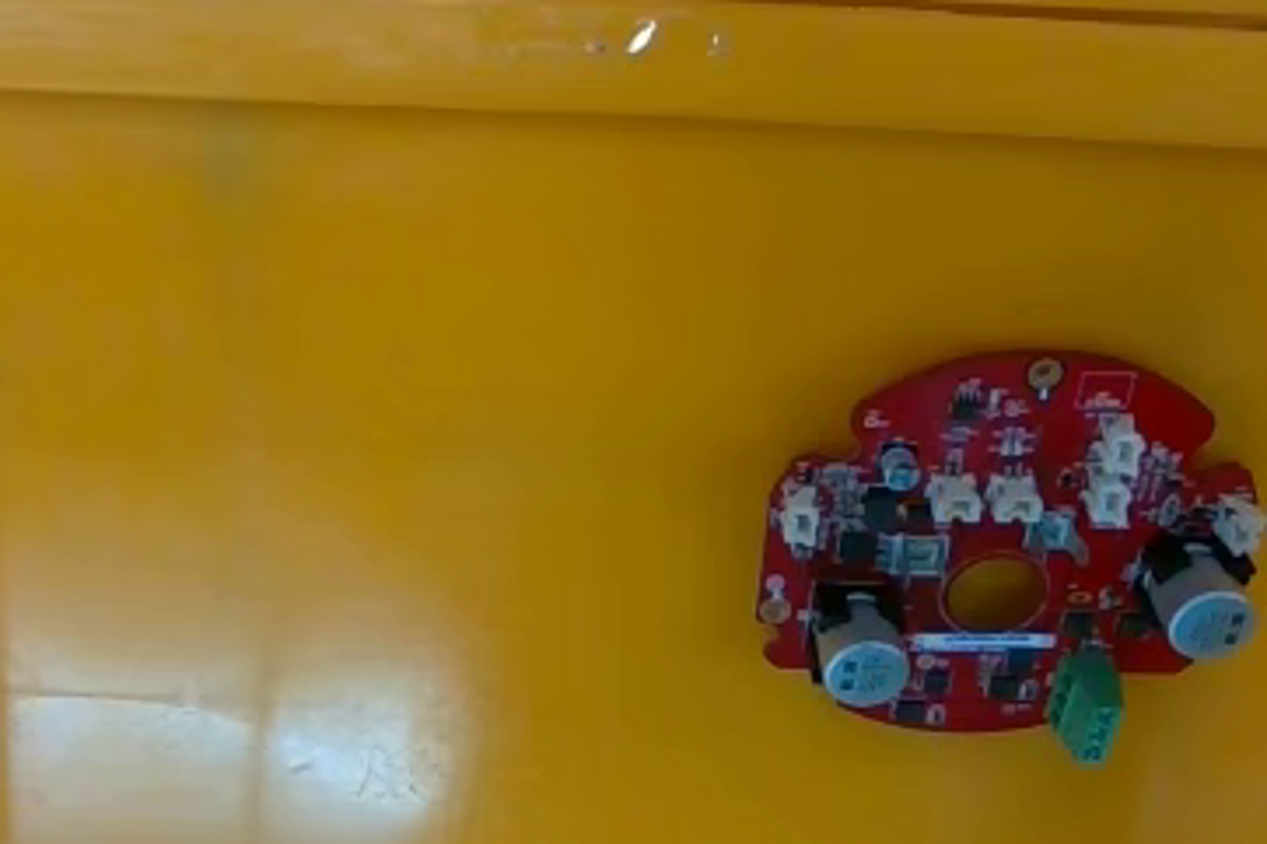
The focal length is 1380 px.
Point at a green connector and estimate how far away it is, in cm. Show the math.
Position in the image: (1086, 702)
Edges: (1078, 757), (1094, 646)
Size in pixels = √((1094 − 1078)² + (757 − 646)²) = 112 px
Physical size ≈ 2.2 cm
Distance from the camera = focal length × physical size ÷ size in pixels = 1380 × 2.2 ÷ 112 = 27.1 cm
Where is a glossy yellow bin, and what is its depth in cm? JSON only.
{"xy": [334, 12], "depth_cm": 17.3}
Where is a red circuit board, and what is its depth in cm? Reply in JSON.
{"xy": [1023, 432], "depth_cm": 24.6}
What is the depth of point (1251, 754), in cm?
28.9
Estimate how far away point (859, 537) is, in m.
0.258
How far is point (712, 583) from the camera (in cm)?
27.3
